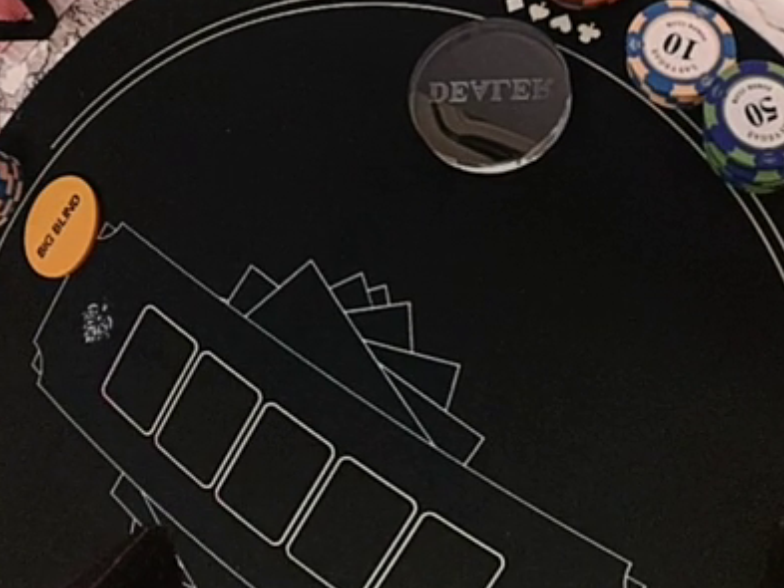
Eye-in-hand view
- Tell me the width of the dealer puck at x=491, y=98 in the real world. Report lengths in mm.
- about 60mm
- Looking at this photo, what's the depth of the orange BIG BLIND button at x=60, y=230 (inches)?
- about 11.1in
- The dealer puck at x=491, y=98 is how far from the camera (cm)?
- about 24.8cm
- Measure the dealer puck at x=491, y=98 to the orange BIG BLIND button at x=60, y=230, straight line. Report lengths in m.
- about 0.206m
